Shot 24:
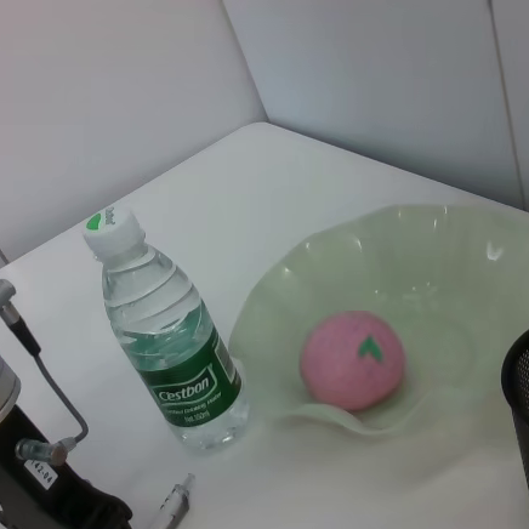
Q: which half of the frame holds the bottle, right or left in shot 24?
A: left
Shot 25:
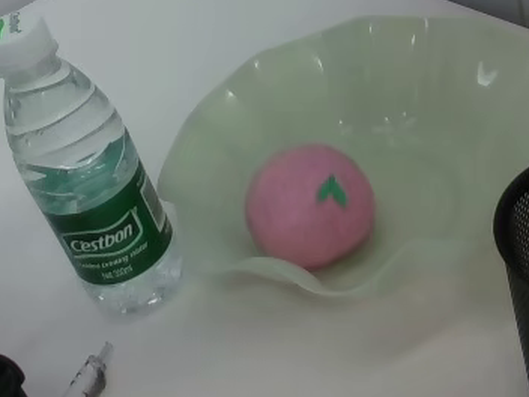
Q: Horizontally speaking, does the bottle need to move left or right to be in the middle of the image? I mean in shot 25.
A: right
